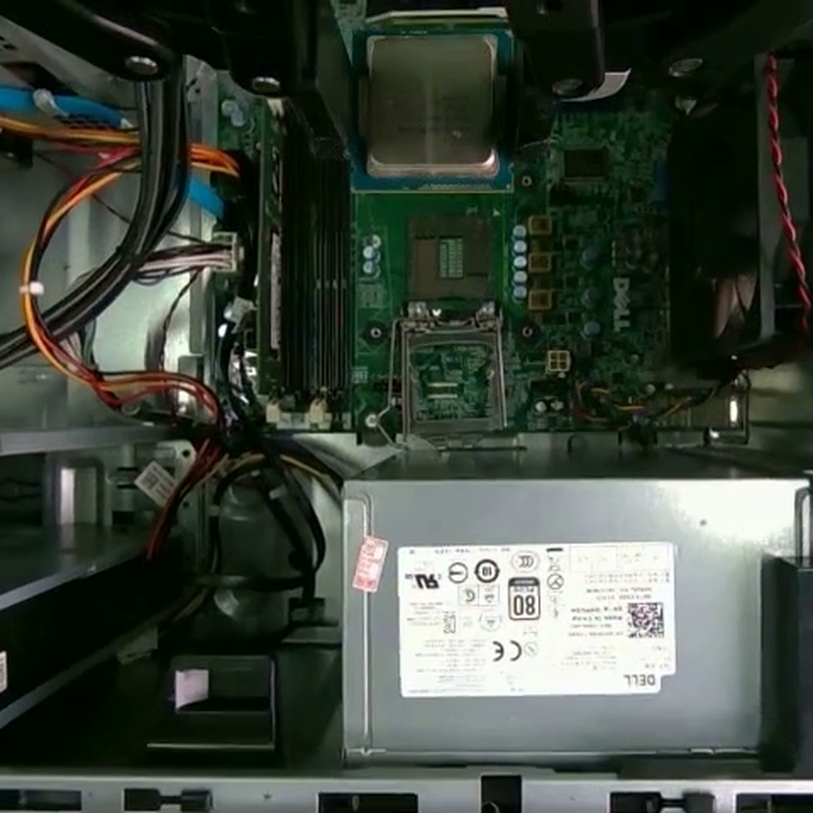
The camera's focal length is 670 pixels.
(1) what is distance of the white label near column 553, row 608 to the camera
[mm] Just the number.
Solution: 188
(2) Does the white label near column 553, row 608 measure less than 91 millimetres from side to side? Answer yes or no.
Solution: yes
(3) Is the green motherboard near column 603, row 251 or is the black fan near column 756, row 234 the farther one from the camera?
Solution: green motherboard
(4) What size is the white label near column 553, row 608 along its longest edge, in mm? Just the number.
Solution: 77
